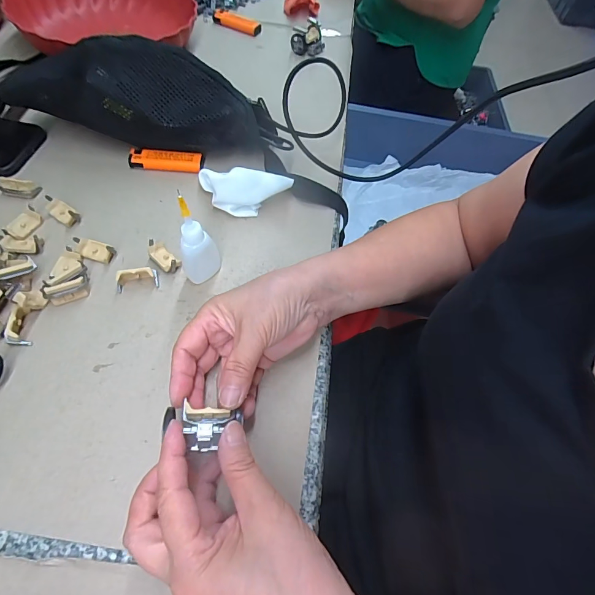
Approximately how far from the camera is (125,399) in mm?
286

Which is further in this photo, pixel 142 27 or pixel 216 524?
pixel 142 27

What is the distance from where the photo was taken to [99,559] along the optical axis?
23.2cm

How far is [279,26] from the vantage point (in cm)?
62.2

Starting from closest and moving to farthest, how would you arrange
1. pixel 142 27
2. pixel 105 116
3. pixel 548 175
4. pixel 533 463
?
1. pixel 533 463
2. pixel 548 175
3. pixel 105 116
4. pixel 142 27

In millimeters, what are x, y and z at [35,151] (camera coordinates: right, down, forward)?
(-302, -168, 421)

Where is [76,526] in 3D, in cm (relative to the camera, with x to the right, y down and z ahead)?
(-14.7, 15.2, 24.1)

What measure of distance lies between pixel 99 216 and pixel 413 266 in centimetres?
32.0

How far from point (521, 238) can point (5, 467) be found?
1.186 feet

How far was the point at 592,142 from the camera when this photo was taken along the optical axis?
185 millimetres

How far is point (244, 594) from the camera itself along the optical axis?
16.6 centimetres

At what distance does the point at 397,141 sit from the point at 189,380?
73.8 cm

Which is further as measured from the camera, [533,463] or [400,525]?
[400,525]

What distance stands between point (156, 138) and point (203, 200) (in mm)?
88

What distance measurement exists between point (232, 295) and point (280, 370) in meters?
0.077

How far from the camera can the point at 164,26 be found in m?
0.597

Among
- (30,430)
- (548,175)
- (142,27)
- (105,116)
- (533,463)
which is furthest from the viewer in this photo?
(142,27)

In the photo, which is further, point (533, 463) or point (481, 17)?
point (481, 17)

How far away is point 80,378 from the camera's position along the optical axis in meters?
0.291

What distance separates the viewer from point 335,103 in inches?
16.37

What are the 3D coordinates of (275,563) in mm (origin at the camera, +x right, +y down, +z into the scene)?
(-10, 127, 173)

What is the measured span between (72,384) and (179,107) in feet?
0.957

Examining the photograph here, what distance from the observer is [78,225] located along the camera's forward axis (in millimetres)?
369
